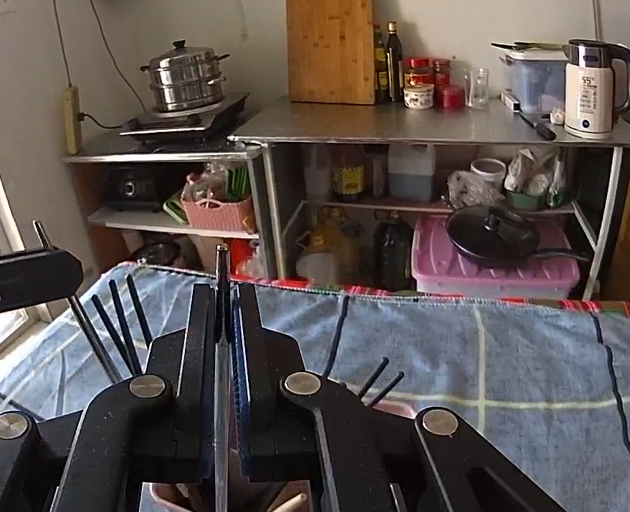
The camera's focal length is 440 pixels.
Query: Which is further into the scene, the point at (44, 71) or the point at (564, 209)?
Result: the point at (564, 209)
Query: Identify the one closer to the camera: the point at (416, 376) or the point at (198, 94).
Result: the point at (416, 376)
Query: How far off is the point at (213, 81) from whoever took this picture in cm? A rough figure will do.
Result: 130 cm
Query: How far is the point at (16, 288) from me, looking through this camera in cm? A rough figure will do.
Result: 13 cm
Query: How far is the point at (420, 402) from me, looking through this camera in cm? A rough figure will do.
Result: 42 cm
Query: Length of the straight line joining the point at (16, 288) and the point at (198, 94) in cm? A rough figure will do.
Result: 129 cm
